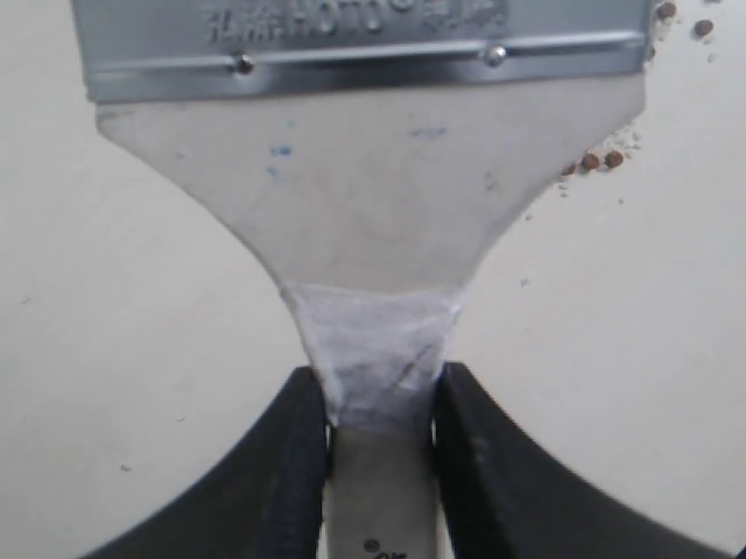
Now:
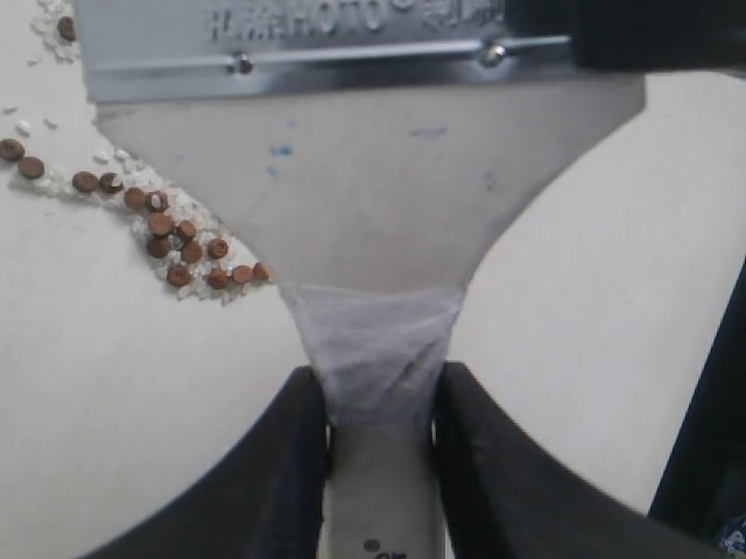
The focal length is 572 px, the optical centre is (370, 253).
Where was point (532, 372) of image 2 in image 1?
[569, 449]
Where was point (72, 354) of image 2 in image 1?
[194, 265]
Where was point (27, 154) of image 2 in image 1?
hidden
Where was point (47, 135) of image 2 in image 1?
hidden
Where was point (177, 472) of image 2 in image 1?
[231, 390]
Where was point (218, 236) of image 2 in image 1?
hidden
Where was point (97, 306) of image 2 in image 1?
[224, 236]
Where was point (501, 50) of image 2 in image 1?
moved
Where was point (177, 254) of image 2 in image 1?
hidden
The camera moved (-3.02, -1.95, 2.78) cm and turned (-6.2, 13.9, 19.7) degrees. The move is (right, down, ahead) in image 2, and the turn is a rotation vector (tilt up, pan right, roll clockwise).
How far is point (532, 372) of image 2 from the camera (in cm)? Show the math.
Match in image 1: (569, 449)
Lens distortion: small
Without the rotation = (569, 449) rotated by (6.2, -13.9, -19.7) degrees = (461, 325)
Shift in x = 461 − 532 = -71 px
Pixels from centre = 461 − 370 = 91 px
Depth = (focal length × move right − pixels from centre × move ahead) / shift = (572 × (-3.02) − 91 × 2.78) / (-71) = (-1727.44 − 252.98) / (-71) = -1980.42 / (-71) = 27.9 cm
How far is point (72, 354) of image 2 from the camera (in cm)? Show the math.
Match in image 1: (194, 265)
Lens distortion: small
Without the rotation = (194, 265) rotated by (6.2, -13.9, -19.7) degrees = (35, 293)
Shift in y = 293 − 354 = -61 px
Pixels from centre = 293 − 253 = 40 px
Depth = (focal length × move down − pixels from centre × move ahead) / shift = (572 × (-1.95) − 40 × 2.78) / (-61) = (-1115.4 − 111.2) / (-61) = -1226.6 / (-61) = 20.1 cm
